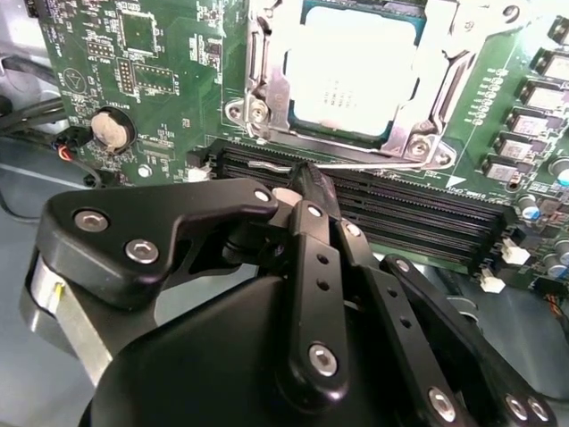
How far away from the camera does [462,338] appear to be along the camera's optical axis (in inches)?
3.84

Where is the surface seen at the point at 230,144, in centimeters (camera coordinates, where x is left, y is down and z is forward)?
(2.7, -3.4, 17.3)

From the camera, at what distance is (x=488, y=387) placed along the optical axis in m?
0.083

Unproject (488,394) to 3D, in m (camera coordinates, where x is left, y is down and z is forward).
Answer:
(-0.048, 0.042, 0.082)

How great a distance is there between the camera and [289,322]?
2.81 inches

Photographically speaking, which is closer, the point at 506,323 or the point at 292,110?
the point at 292,110

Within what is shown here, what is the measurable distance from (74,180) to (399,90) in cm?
19.1

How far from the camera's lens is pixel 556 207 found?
0.152 m

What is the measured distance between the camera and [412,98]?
13.5cm

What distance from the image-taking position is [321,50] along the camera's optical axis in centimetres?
13.1

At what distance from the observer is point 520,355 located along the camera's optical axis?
15.7cm

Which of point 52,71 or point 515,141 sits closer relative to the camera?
point 515,141

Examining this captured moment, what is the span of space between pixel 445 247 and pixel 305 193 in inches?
3.44

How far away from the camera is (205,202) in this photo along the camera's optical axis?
3.88 inches

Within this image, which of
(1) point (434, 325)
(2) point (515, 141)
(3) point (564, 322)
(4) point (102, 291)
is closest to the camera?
(4) point (102, 291)

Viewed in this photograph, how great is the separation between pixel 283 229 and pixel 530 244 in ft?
0.353

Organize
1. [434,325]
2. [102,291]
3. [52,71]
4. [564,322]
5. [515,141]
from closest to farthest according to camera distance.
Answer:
[102,291], [434,325], [515,141], [564,322], [52,71]

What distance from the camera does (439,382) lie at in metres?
0.073

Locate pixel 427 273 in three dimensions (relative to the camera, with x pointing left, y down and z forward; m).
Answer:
(-0.077, 0.032, 0.190)

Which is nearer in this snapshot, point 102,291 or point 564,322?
point 102,291

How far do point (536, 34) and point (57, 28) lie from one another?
7.70 inches

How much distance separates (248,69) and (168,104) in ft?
0.162

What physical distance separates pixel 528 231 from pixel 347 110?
0.091 meters
